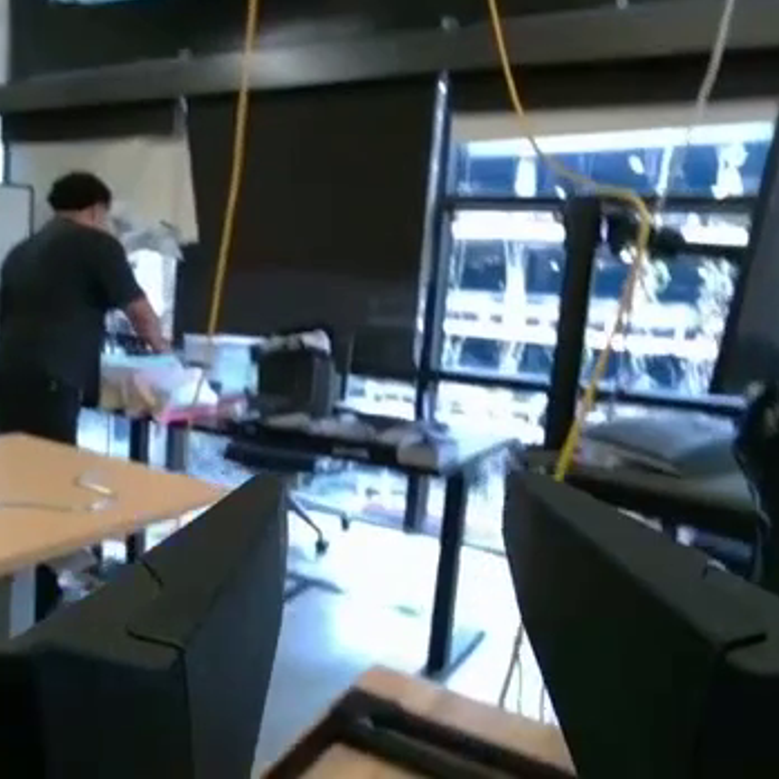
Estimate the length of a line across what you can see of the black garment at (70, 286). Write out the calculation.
True size ≈ 45.6 cm
Edges: (40, 373), (90, 229)
Apparent size = √((90 - 40)² + (373 - 229)²) = 152 px
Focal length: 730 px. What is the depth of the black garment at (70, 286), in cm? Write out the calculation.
Distance from the camera = focal length × true size / apparent size = 730 × 45.6 / 152 = 219.0 cm
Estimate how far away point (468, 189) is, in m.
3.587
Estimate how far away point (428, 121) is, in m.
3.558
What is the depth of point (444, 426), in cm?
244.1
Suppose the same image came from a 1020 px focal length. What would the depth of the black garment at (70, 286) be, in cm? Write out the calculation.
Distance from the camera = focal length × true size / apparent size = 1020 × 45.6 / 152 = 306.0 cm
